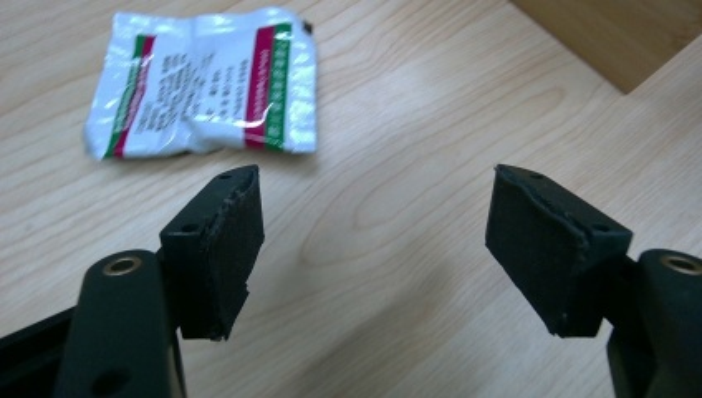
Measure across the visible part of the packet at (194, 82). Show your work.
Actual span ≈ 8.1 cm
Edge pixels: (98, 86), (315, 79)
Span in pixels = sqrt((315 - 98)^2 + (86 - 79)^2) = 217 px
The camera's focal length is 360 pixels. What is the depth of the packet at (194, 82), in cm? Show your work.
Distance from the camera = focal length * actual span / span in pixels = 360 * 8.1 / 217 = 13.4 cm
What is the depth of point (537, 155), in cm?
13.6
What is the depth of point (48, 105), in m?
0.14
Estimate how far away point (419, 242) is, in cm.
12.2
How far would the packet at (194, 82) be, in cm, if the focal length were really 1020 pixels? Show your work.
Distance from the camera = focal length * actual span / span in pixels = 1020 * 8.1 / 217 = 38.1 cm
